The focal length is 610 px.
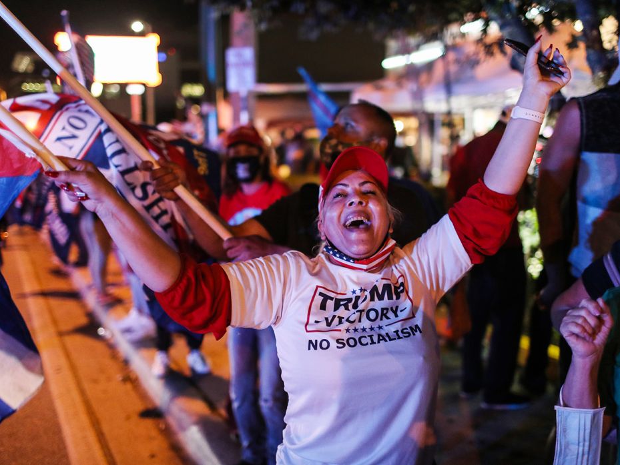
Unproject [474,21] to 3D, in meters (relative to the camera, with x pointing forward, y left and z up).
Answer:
(5.47, -1.47, 1.88)

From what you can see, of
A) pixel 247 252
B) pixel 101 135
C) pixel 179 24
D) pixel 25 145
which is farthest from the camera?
pixel 179 24

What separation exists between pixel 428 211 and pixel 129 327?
192 inches

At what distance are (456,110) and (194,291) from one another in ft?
45.1

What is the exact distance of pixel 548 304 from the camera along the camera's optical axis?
10.7 ft

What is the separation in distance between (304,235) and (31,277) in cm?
787

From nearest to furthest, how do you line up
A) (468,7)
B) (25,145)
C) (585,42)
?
1. (25,145)
2. (585,42)
3. (468,7)

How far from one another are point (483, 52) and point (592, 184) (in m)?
3.02

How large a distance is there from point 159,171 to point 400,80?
11329 millimetres

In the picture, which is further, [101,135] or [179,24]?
[179,24]

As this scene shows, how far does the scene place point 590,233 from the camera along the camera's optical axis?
2997 millimetres

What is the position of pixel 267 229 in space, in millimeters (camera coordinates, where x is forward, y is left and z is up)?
(3127, 215, 14)

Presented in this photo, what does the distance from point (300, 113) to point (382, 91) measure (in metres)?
12.9

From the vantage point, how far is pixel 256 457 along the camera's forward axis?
3752 mm

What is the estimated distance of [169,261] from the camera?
1799 millimetres

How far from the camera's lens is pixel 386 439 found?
2022 mm

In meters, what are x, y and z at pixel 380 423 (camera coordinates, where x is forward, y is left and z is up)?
(2.01, -0.23, -0.63)

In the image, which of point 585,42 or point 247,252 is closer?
point 247,252

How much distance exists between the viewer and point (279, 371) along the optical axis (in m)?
3.55

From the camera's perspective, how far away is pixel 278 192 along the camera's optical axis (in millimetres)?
4558

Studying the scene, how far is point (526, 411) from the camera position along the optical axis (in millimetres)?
4599

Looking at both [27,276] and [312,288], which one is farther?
[27,276]

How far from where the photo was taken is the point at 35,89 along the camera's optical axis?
12.8 feet
